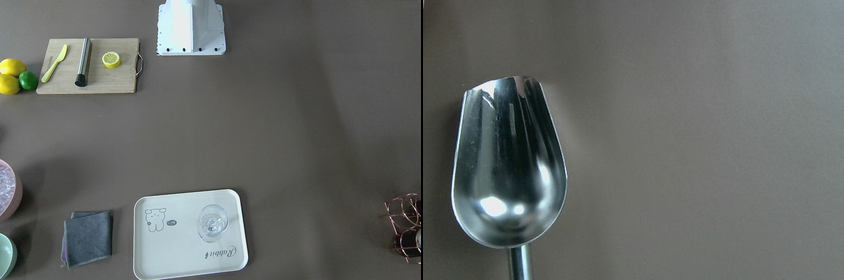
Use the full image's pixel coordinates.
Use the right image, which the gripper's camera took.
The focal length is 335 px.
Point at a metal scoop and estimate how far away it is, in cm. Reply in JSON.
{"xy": [507, 165], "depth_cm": 29.6}
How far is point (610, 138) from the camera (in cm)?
31.8
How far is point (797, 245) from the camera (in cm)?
31.4
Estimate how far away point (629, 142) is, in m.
0.318
